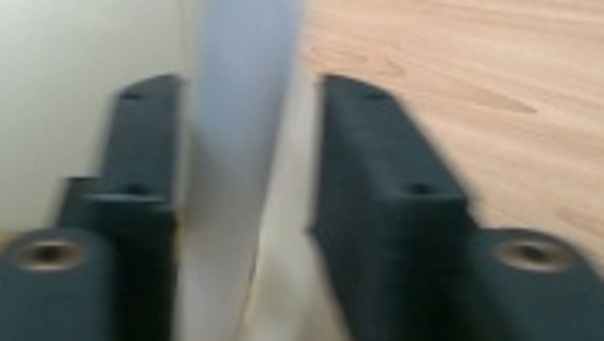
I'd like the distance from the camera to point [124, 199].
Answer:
7.4 centimeters
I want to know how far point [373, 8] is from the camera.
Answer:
46.0 centimeters
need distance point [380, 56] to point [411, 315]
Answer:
35.4 centimeters
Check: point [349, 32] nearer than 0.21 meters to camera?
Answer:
no
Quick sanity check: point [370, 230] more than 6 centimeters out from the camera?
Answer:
yes
